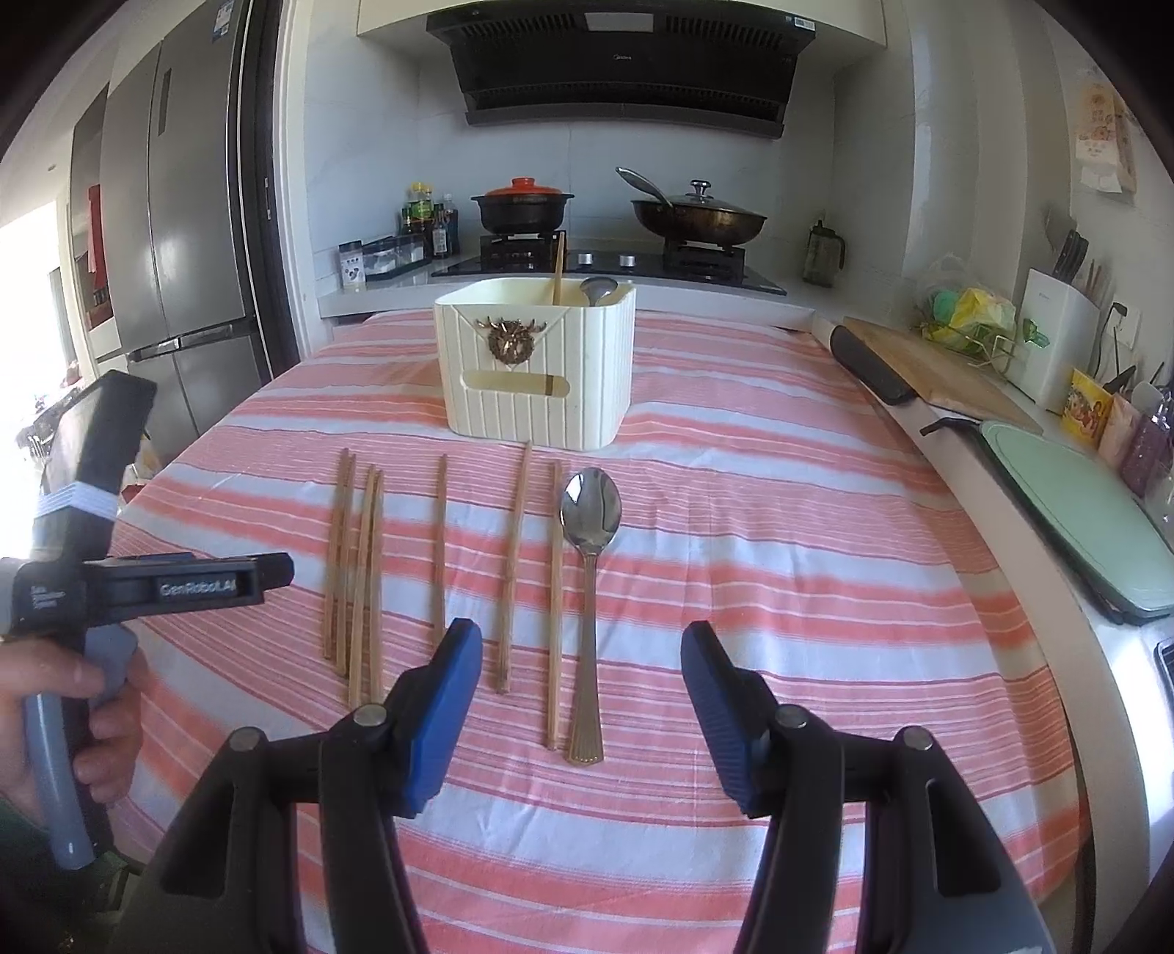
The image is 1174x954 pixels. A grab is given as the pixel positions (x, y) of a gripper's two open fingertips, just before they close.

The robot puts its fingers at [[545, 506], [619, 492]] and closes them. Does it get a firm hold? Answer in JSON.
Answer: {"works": true}

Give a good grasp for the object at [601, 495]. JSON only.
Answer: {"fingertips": [[544, 505], [637, 509]]}

